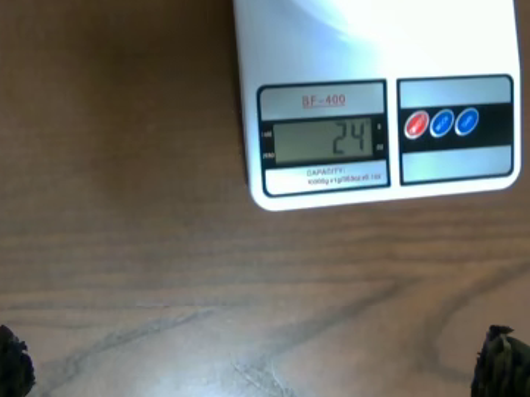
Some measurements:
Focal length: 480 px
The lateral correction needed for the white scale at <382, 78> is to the right.
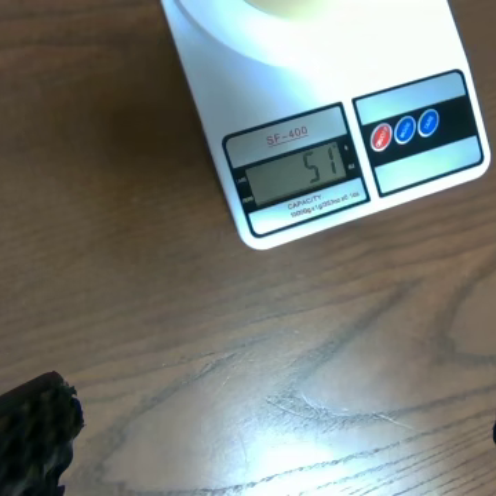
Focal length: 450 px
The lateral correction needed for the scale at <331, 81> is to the right.
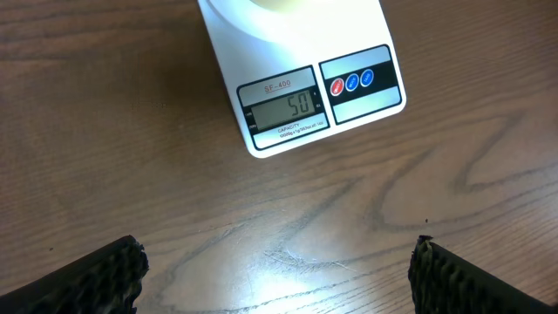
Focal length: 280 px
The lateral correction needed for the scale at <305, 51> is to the right.
